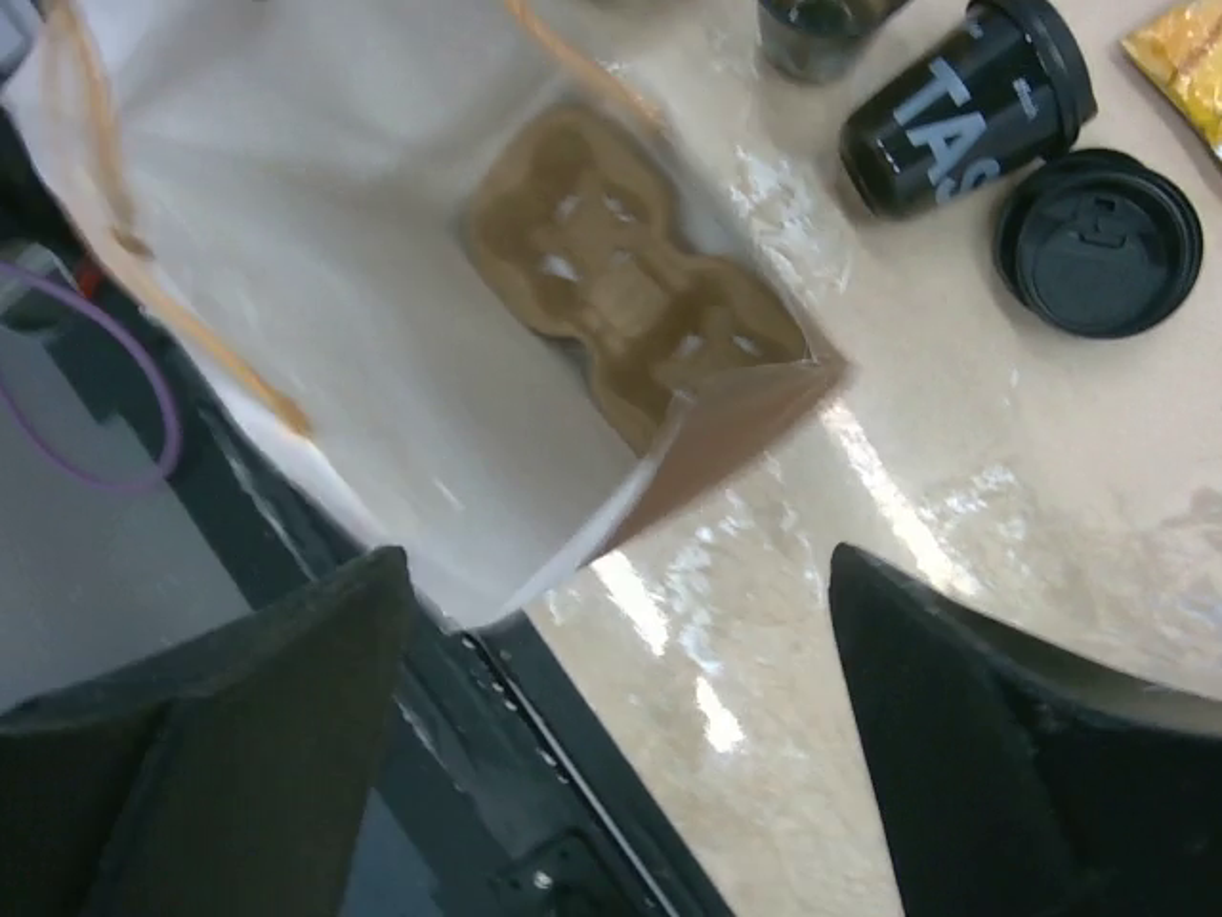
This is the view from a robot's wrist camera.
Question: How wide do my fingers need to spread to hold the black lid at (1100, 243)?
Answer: I'd estimate 0.104 metres.

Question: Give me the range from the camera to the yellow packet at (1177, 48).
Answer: About 0.391 metres from the camera.

